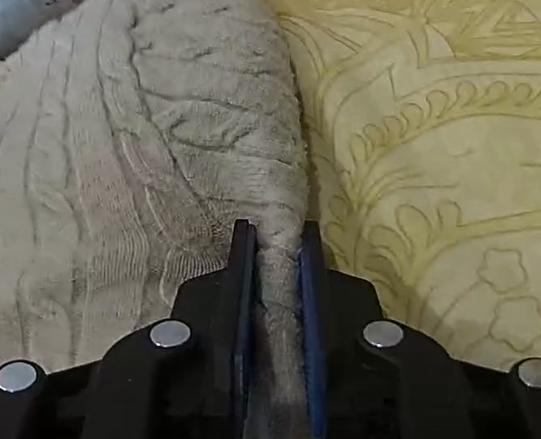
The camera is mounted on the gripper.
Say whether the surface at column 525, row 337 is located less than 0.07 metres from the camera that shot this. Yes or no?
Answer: No.
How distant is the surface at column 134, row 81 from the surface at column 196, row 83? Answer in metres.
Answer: 0.019
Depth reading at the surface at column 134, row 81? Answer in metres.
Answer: 0.133
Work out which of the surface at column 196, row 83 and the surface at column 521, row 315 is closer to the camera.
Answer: surface at column 521, row 315
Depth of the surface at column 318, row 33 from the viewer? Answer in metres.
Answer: 0.161
